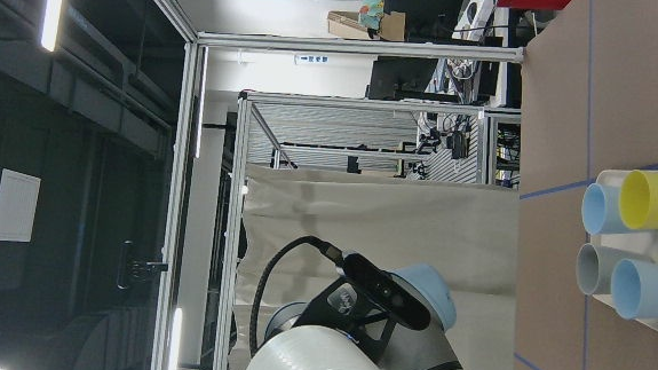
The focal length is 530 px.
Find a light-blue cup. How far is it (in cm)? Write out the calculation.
Location: (633, 276)
Edges: (634, 259), (634, 317)
Size in pixels = 317 − 259 = 58 px
Actual size ≈ 7.2 cm
Distance from the camera = focal length × actual size ÷ size in pixels = 530 × 7.2 ÷ 58 = 65.8 cm
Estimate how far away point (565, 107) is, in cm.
112.0
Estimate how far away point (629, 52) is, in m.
0.872
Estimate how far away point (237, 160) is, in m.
2.059
